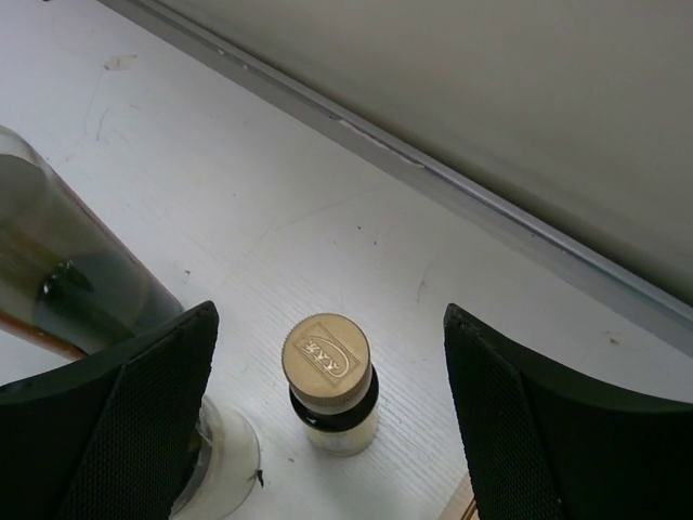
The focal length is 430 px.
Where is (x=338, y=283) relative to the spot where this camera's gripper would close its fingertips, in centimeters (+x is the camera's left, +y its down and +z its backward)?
(0.0, -0.4, -16.0)

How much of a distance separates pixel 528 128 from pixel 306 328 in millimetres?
257

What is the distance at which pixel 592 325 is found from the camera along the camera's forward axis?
29.1 cm

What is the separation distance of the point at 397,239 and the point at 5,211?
0.787 ft

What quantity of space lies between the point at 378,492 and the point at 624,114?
0.273m

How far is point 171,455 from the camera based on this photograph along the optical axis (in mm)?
112

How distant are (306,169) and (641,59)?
0.237 m

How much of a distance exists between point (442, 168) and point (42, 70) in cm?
41.1

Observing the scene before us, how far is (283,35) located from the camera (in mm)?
410

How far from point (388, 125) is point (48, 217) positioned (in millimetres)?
312

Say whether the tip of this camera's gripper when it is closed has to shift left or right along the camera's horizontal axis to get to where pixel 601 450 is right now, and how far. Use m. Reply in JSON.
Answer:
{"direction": "right", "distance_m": 0.041}

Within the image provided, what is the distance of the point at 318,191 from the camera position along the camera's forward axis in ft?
1.142

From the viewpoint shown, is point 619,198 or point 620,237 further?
point 620,237

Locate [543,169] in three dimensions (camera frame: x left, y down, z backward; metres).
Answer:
(-0.152, -0.075, -0.326)

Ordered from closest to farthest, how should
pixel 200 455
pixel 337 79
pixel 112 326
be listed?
pixel 200 455
pixel 112 326
pixel 337 79

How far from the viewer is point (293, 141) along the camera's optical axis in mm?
374

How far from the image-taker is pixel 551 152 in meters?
0.310

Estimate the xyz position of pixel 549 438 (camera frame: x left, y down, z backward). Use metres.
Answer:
(-0.035, 0.030, -0.072)

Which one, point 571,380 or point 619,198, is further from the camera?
point 619,198

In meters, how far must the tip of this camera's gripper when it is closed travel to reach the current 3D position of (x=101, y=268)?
0.115

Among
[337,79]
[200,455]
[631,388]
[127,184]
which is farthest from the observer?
[337,79]

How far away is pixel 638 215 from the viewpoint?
300 millimetres

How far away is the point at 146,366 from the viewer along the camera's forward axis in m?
0.098

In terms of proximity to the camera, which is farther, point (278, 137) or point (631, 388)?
point (278, 137)

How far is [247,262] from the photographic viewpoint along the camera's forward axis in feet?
1.045

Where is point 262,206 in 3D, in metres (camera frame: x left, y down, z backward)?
(0.068, -0.048, -0.342)

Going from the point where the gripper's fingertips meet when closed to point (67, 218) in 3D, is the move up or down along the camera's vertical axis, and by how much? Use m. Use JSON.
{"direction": "up", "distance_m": 0.036}
